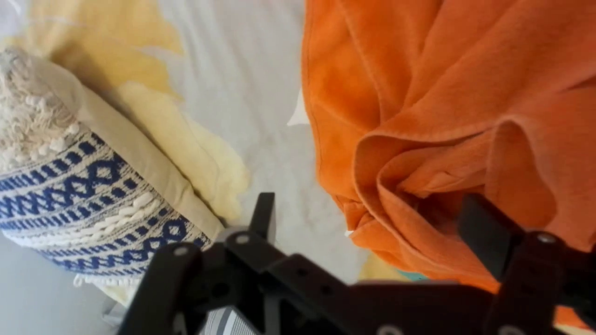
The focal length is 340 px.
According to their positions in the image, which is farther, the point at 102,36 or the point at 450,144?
the point at 102,36

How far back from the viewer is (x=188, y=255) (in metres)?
0.104

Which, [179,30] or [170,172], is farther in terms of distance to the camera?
[170,172]

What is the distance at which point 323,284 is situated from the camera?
0.284ft

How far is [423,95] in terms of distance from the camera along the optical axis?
0.241 metres

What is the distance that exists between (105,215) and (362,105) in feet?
1.236

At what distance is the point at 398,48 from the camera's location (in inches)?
10.04

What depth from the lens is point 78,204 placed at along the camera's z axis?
1.497 ft

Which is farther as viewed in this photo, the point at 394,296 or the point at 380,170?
the point at 380,170

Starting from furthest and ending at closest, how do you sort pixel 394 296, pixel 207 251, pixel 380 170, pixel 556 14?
pixel 380 170 → pixel 556 14 → pixel 207 251 → pixel 394 296

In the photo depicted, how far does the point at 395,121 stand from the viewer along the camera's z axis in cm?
24.6

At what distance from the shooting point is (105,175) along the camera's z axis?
0.436 m

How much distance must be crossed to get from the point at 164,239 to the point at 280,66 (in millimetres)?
333

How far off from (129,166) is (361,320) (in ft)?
1.465

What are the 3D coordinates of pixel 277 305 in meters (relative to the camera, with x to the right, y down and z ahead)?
(-0.006, 0.039, 0.097)

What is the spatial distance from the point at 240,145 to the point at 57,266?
0.481 metres

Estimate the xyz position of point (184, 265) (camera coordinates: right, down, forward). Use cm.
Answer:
(-3.4, 2.8, 10.0)

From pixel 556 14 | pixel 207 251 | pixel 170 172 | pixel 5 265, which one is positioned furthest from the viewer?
pixel 5 265

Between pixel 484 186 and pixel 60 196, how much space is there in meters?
0.490

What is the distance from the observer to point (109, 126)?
16.91 inches

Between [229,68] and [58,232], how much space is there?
38.1cm

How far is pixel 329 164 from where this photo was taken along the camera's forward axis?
38.5cm

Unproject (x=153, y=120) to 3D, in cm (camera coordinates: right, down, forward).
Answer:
(-20.0, -6.6, 46.4)
